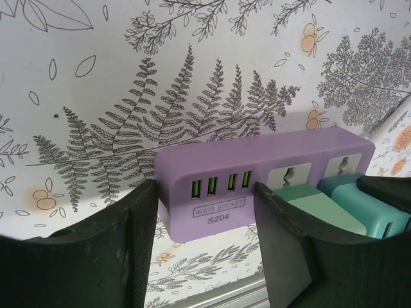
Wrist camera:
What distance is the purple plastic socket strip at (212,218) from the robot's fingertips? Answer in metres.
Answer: About 0.019 m.
